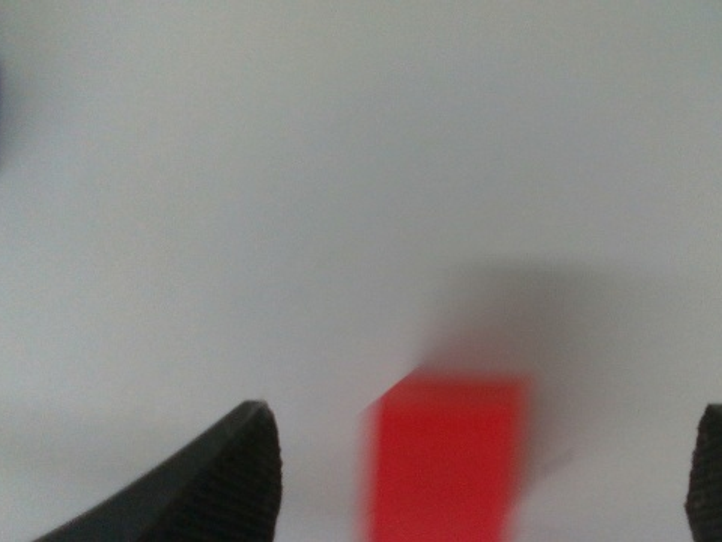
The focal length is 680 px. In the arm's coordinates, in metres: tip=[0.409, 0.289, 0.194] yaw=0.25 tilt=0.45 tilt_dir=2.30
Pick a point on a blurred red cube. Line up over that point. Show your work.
Blurred red cube: at (448, 438)
Going straight down, the gripper lands at: (553, 364)
Error right in the image: about -0.034 m
Error up in the image: about -0.022 m
Image right, in the arm's axes = (cos(yaw), sin(yaw)) = (cos(0.25), sin(0.25)) = (0.969, 0.247)
Image up, in the arm's axes = (-sin(yaw), cos(yaw)) = (-0.247, 0.969)
Move = error right * image right + error up * image up = -0.034 * (0.969, 0.247) + (-0.022) * (-0.247, 0.969) = (-0.028, -0.030) m
Goal = tip + move = (0.409, 0.289) + (-0.028, -0.030) = (0.381, 0.259) m
Distance to move = sqrt((-0.028)^2 + (-0.030)^2) = 0.041 m
Already lined up (within 0.02 m)? 0.041 >= 0.02, so no
